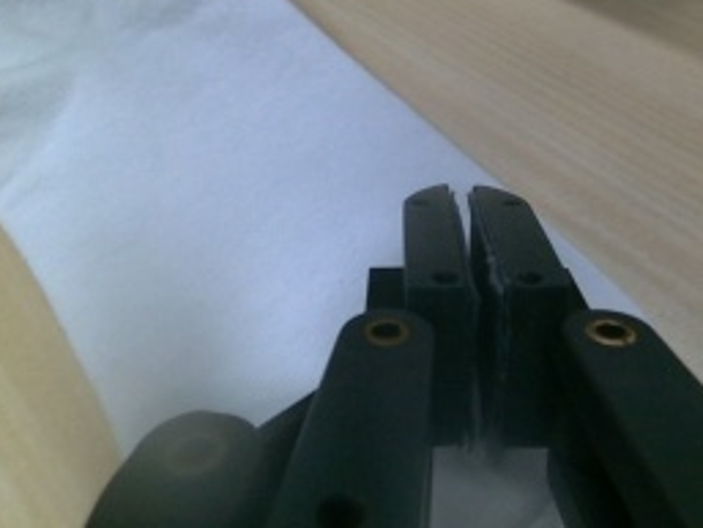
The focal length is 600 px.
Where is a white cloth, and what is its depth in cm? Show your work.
Location: (190, 157)
Opposite edges: (25, 258), (304, 21)
Size in pixels = sqrt((304 - 25)**2 + (258 - 21)**2) = 366 px
Real size ~ 8.5 cm
Depth = focal length * real size / size in pixels = 600 * 8.5 / 366 = 13.9 cm
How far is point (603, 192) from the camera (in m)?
0.12
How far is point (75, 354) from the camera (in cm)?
11.6
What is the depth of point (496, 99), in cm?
13.6
